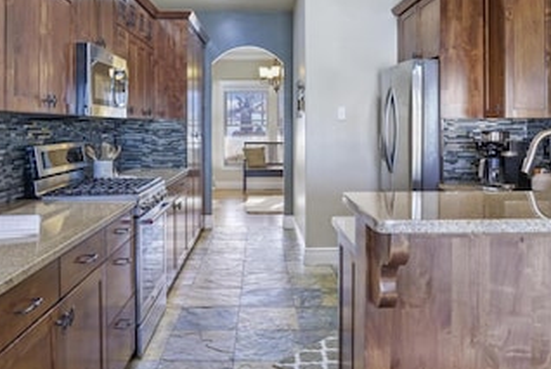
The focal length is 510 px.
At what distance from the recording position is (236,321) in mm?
3527

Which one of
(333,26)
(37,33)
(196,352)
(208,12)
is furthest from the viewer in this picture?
(208,12)

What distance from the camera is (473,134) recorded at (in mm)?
4083

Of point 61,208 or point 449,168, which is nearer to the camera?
point 61,208

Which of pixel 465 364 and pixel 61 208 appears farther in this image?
pixel 61 208

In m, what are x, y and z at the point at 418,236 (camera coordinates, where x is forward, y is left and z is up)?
(1.51, -0.42, -0.15)

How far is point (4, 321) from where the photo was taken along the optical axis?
4.57 feet

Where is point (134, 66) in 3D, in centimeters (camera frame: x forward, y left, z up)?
(399, 112, 94)

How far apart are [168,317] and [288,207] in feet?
10.5

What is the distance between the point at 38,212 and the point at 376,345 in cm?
170

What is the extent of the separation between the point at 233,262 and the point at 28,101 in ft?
10.0

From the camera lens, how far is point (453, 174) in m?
4.03

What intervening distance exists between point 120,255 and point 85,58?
1092 millimetres

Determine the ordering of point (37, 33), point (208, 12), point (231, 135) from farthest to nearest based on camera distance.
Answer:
point (231, 135) > point (208, 12) > point (37, 33)

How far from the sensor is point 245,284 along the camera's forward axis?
4.32 meters

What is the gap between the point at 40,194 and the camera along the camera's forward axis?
2.87 meters

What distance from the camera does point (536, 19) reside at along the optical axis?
3.29m

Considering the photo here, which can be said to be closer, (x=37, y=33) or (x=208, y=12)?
(x=37, y=33)

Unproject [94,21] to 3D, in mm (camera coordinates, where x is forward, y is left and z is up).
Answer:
(3068, 1114, 1007)

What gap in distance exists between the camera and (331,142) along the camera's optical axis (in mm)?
4887

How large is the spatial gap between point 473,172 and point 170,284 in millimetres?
2545

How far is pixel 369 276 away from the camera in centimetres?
153

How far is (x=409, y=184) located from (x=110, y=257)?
2.22 metres
